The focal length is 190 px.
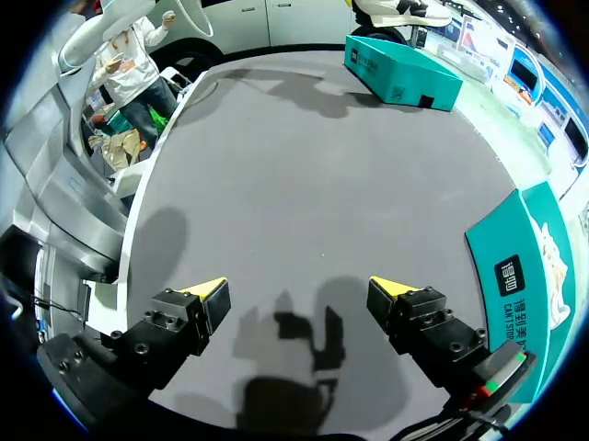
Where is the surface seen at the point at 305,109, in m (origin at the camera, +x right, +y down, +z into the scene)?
(0.015, -0.248, 0.431)

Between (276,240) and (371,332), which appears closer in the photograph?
(371,332)

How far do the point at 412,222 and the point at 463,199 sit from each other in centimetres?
15.5

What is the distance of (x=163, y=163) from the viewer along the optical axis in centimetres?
37.6

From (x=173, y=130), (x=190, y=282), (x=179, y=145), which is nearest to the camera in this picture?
(x=190, y=282)

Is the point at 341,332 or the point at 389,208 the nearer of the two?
the point at 341,332

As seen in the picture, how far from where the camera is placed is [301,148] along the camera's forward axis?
35.9 centimetres

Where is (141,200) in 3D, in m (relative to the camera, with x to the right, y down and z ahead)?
(-0.347, -0.024, 0.327)

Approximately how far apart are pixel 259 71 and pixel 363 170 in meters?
0.620

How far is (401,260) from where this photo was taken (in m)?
0.244

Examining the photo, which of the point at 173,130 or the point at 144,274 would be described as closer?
the point at 144,274

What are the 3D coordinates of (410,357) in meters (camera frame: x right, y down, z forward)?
(0.150, 0.196, 0.172)

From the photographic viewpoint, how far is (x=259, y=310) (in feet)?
0.732

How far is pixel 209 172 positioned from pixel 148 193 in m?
0.160

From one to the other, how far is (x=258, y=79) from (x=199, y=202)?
514mm

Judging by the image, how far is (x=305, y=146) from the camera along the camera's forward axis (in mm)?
362

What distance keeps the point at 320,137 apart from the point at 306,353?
1.224 feet

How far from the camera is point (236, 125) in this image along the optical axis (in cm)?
41.5

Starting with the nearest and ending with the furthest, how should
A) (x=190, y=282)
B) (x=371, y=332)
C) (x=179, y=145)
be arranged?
(x=371, y=332) < (x=190, y=282) < (x=179, y=145)

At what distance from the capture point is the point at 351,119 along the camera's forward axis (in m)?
0.404

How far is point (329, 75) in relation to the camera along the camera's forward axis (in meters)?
0.552

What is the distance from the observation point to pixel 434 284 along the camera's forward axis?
219mm

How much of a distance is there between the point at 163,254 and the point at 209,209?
0.114 metres
